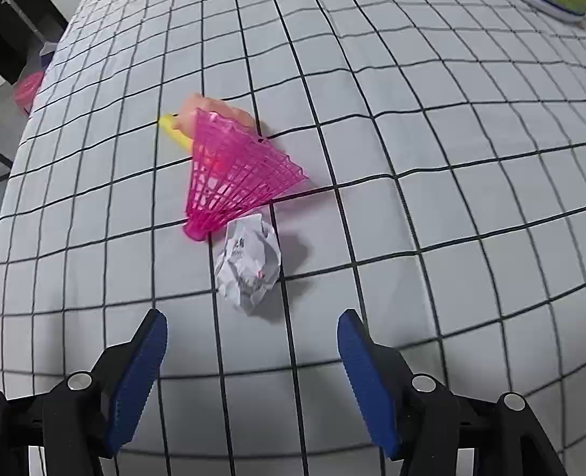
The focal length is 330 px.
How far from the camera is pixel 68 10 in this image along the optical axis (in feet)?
4.94

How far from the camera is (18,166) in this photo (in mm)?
245

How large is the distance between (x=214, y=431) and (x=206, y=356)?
1.69 inches

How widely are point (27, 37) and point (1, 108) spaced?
0.92m

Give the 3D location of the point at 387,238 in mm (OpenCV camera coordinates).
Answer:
(52, 0, 176)

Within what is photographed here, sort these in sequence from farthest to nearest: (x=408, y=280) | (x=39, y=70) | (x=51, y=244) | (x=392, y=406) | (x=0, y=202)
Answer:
1. (x=39, y=70)
2. (x=0, y=202)
3. (x=51, y=244)
4. (x=408, y=280)
5. (x=392, y=406)

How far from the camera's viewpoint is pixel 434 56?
22.0cm

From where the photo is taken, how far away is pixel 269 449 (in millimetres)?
144

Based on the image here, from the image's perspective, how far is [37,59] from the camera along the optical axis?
1.87 m

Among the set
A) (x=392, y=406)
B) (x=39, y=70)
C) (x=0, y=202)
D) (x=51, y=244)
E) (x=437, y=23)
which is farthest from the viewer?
(x=39, y=70)

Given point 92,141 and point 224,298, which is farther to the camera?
point 92,141

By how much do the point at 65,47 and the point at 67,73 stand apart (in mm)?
93

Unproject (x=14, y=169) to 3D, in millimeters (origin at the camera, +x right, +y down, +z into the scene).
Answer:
(-284, -74, 244)

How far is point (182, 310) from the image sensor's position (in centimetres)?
17.7

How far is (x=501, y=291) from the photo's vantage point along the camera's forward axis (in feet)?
0.51

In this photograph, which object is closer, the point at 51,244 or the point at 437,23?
the point at 51,244

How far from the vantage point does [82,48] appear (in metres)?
0.31

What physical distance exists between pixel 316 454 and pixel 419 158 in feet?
0.58

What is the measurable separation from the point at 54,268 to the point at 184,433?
156 mm

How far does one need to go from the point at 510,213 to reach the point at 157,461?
254mm

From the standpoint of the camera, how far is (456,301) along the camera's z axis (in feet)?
0.52

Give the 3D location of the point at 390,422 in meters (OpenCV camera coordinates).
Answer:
(0.025, 0.044, 0.069)

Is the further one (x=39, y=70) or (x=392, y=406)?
(x=39, y=70)
